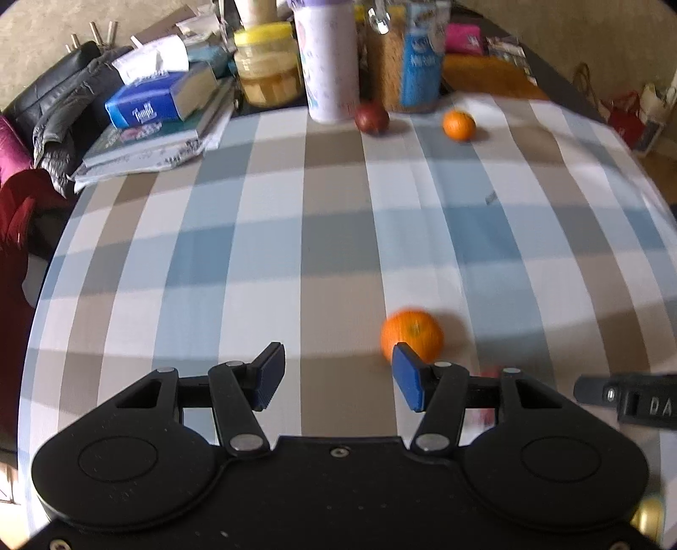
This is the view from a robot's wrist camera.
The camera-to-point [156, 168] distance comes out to 34 cm.
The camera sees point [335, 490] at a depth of 5 cm.
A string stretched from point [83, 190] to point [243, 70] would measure 31 cm.
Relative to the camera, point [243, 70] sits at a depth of 33 cm.
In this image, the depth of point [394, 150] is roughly 32 cm.
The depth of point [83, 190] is 36 cm.
